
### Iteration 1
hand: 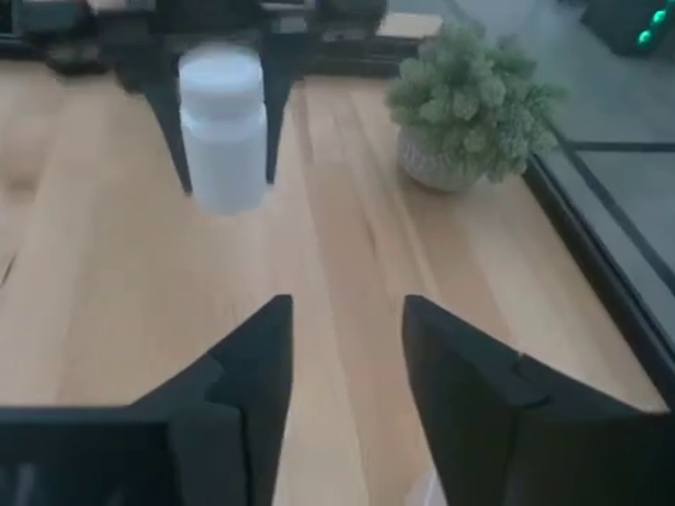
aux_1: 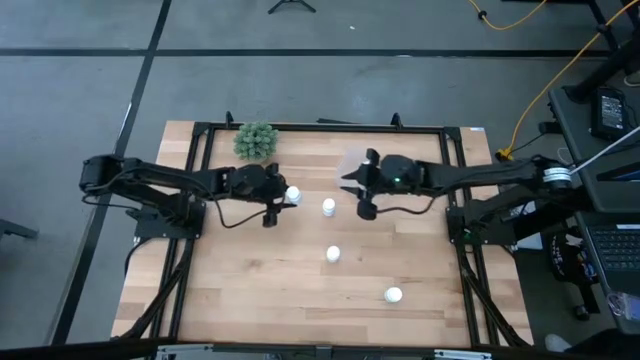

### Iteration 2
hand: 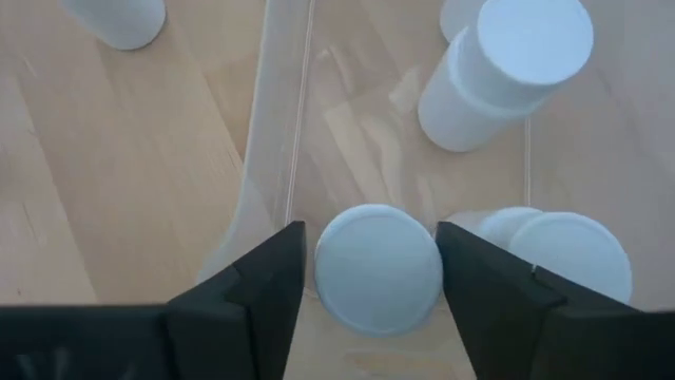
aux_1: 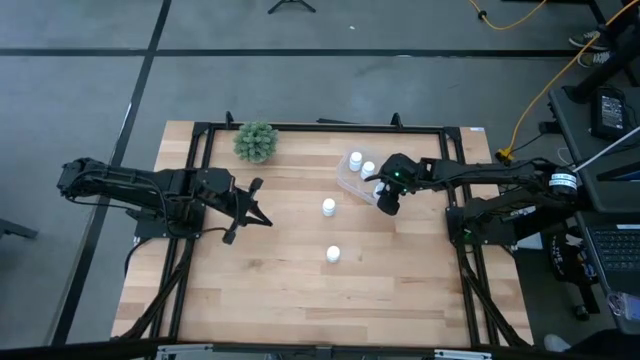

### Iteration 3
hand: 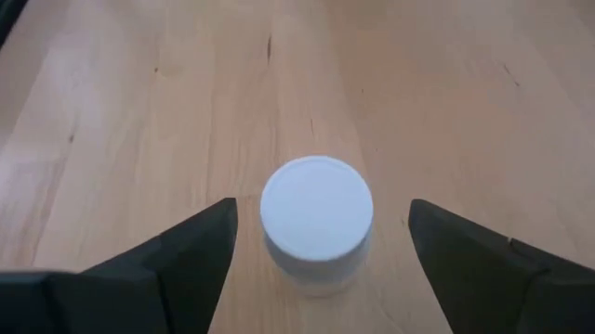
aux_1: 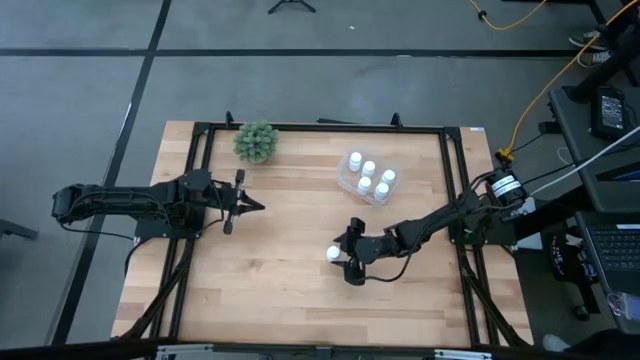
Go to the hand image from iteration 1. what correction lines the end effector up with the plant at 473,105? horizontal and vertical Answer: 12.3 cm to the right / 4.0 cm up
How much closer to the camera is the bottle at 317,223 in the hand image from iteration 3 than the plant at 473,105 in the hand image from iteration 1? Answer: 26.4 cm
